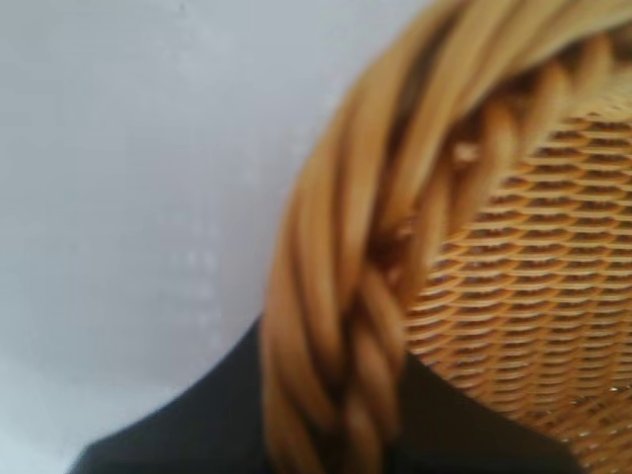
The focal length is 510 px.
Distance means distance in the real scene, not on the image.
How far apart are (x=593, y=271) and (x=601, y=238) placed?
0.039 feet

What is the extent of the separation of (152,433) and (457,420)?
3.8 centimetres

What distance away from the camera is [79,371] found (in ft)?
0.52

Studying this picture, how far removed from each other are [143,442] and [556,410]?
0.571 ft

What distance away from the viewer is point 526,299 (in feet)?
0.57

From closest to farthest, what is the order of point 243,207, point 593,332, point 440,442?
1. point 440,442
2. point 243,207
3. point 593,332

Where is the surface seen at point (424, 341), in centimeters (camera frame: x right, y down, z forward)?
(3.3, 3.8, 16.6)

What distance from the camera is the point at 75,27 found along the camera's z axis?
4.96 inches

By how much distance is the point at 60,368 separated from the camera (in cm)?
15.7

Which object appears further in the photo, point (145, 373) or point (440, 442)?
point (145, 373)

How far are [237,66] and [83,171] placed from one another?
0.165 feet

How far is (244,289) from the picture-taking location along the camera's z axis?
167mm

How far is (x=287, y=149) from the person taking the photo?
154mm

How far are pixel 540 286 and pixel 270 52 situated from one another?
4.58 inches

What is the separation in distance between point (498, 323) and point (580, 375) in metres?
0.04

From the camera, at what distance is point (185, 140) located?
0.471 ft

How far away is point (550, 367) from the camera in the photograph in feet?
0.60

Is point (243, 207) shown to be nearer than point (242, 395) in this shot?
No

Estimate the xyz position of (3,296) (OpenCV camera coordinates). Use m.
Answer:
(-0.089, 0.020, 0.144)

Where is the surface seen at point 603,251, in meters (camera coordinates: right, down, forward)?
(0.096, 0.009, 0.175)

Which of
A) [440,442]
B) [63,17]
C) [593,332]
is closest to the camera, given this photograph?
[440,442]

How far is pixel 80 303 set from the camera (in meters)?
0.15

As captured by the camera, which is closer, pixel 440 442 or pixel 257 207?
pixel 440 442
